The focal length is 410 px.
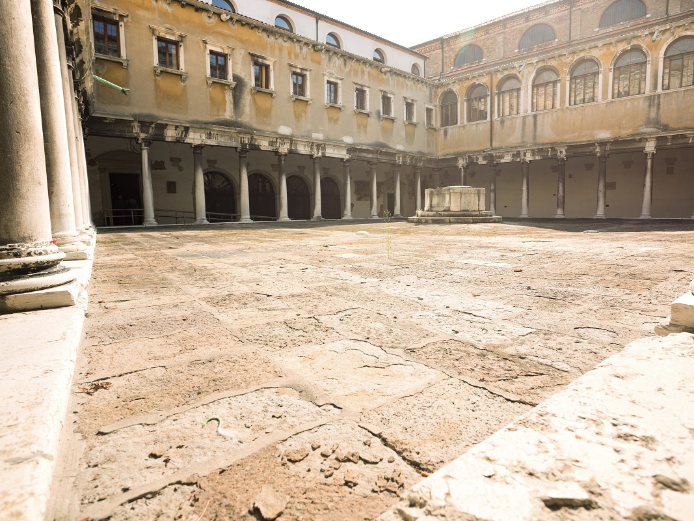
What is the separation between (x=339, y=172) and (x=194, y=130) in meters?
8.97

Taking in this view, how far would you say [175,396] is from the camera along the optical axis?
173cm

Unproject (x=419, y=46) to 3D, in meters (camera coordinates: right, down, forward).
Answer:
(5.67, -16.52, 31.44)

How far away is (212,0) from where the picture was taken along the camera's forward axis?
21511 mm

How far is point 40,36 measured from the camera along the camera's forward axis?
13.9ft

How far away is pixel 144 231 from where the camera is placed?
13862 millimetres

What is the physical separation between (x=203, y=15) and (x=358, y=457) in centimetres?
1907

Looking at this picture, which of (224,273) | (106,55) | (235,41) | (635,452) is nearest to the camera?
(635,452)

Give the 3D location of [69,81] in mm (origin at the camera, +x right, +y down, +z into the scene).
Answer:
(-5048, -3264, 7702)

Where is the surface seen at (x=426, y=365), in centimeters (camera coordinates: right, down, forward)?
(39, 51, 199)

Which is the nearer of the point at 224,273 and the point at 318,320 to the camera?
the point at 318,320

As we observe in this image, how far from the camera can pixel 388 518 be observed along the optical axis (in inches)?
36.2

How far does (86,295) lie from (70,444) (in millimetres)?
2137

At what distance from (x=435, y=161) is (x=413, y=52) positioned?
10.3 m

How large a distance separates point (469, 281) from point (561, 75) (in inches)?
806

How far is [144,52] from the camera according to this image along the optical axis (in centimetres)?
1515

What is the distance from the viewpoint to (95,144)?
54.8 ft

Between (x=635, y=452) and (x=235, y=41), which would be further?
(x=235, y=41)

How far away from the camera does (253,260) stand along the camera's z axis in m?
5.80

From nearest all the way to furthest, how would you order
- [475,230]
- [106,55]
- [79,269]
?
1. [79,269]
2. [475,230]
3. [106,55]

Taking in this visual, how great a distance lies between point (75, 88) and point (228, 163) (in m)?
9.56

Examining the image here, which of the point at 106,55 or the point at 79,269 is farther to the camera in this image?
the point at 106,55

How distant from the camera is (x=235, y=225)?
1595 centimetres
